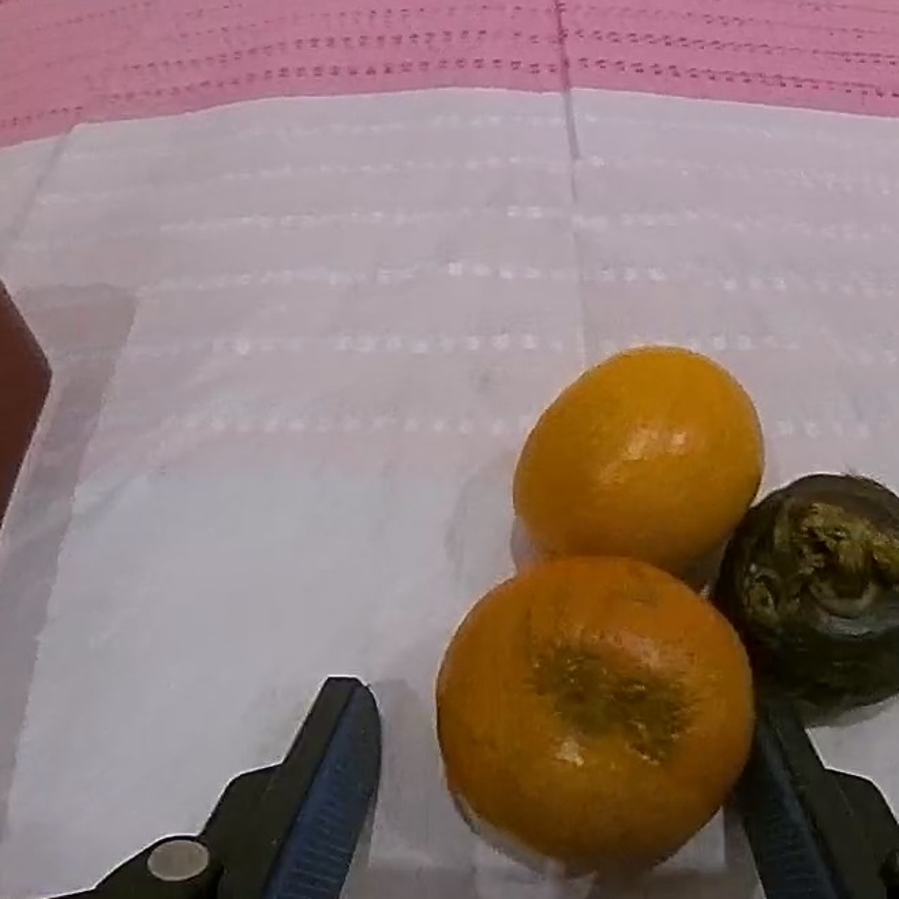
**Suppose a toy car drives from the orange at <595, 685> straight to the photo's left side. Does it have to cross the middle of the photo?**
yes

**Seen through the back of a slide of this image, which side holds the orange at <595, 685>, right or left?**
left

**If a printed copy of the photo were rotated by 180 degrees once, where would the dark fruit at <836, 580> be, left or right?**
left

